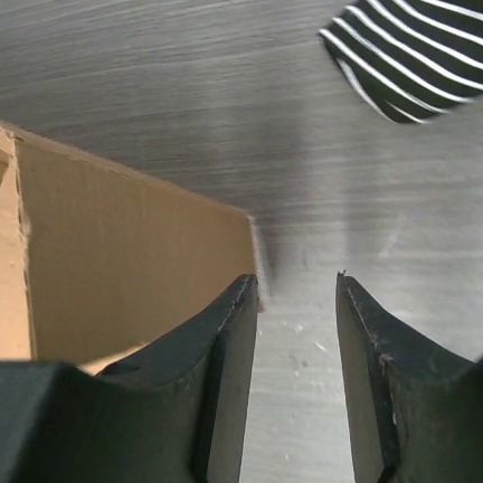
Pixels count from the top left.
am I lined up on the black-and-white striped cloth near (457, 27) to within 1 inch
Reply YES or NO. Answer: NO.
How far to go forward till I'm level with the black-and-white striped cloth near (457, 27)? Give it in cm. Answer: The black-and-white striped cloth near (457, 27) is 13.1 centimetres ahead.
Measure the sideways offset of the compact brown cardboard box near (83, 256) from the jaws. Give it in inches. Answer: My estimate is 2.4 inches left.
